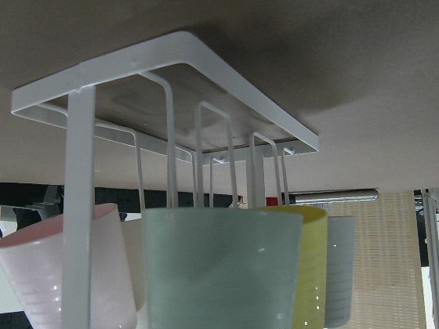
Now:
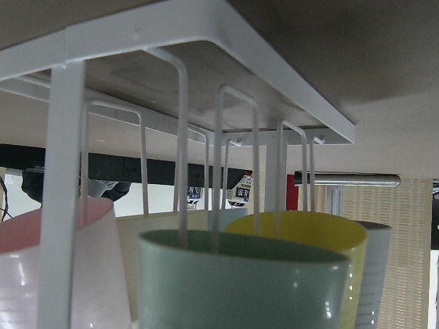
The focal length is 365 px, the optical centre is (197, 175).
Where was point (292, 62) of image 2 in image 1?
[252, 80]
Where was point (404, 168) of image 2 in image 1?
[378, 181]
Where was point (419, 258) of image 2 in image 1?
[411, 272]
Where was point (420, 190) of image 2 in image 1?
[404, 206]
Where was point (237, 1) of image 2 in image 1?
[204, 36]
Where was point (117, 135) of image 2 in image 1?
[113, 163]
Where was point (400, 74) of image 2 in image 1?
[337, 85]
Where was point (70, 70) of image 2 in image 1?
[84, 94]
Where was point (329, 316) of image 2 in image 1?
[287, 254]
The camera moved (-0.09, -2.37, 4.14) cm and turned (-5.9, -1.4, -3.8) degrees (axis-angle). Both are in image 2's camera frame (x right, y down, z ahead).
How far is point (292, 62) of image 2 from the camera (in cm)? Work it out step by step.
In image 1: (252, 80)
Lens distortion: small
Corrected for the turn = (252, 80) rotated by (5.9, 1.4, 3.8) degrees = (271, 42)
Shift in x = 271 - 292 = -21 px
Pixels from centre = 271 - 197 = 74 px
Depth = (focal length · move right - pixels from centre · move ahead) / shift = (365 · (-0.09) - 74 · 4.14) / (-21) = (-32.85 - 306.36) / (-21) = -339.21 / (-21) = 16.2 cm
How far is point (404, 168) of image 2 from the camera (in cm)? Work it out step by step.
In image 1: (378, 181)
Lens distortion: small
Corrected for the turn = (378, 181) rotated by (5.9, 1.4, 3.8) degrees = (390, 156)
Shift in x = 390 - 404 = -14 px
Pixels from centre = 390 - 197 = 193 px
Depth = (focal length · move right - pixels from centre · move ahead) / shift = (365 · (-0.09) - 193 · 4.14) / (-14) = (-32.85 - 799.02) / (-14) = -831.87 / (-14) = 59.4 cm
